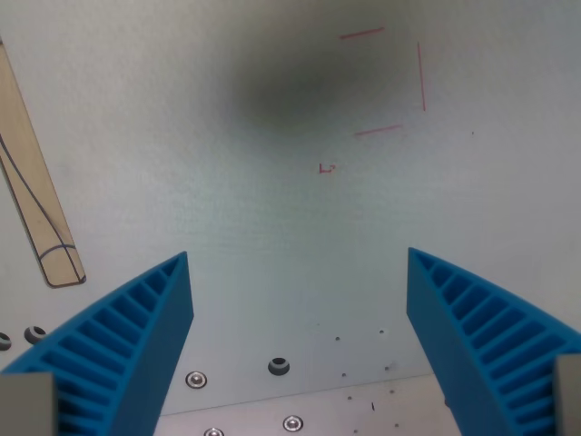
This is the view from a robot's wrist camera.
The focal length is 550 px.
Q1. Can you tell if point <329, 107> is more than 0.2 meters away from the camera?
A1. yes

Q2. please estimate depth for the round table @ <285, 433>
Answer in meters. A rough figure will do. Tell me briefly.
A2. I can't find the round table in this picture.

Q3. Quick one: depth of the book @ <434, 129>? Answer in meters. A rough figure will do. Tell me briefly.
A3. I can't find the book in this picture.

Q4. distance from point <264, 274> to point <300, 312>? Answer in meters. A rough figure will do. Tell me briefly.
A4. The real-world distance between point <264, 274> and point <300, 312> is approximately 0.04 meters.

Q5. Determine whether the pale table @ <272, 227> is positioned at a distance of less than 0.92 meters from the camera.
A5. yes

